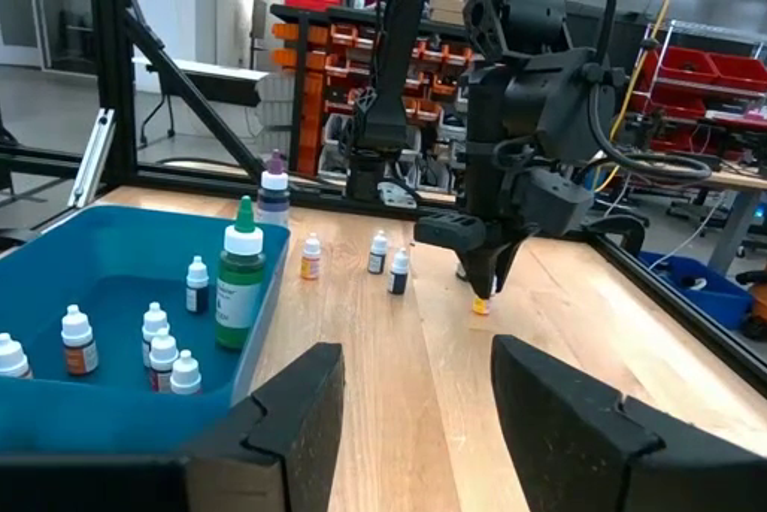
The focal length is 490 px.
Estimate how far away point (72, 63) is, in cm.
481.8
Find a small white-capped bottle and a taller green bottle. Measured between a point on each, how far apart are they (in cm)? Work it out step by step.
Small white-capped bottle: at (185, 372), depth ≈ 27.7 cm
Taller green bottle: at (242, 254), depth ≈ 34.3 cm
Offset in the image plane ≈ 7.2 cm
Depth offset = 34.3 - 27.7 = 6.6 cm
Distance = √(offset in the image plane² + depth offset²) = √(7.2² + 6.6²) = 9.8 cm
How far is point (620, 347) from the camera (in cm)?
46.5
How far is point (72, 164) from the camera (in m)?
0.715
